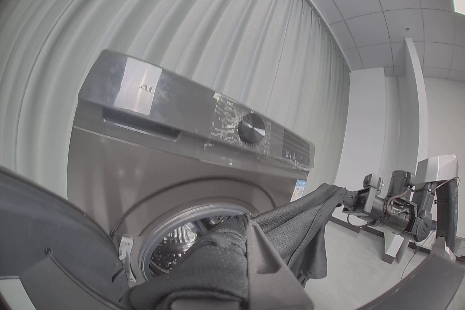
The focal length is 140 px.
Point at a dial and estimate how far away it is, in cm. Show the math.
Position in the image: (251, 125)
Edges: (251, 113), (251, 143)
Size in the image = 143 - 113 = 30 px
Actual size ≈ 6.1 cm
Depth = focal length * actual size / size in the image = 140 * 6.1 / 30 = 28.5 cm
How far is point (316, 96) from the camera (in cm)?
138.9
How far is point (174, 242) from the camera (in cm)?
50.0
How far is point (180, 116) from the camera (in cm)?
20.0
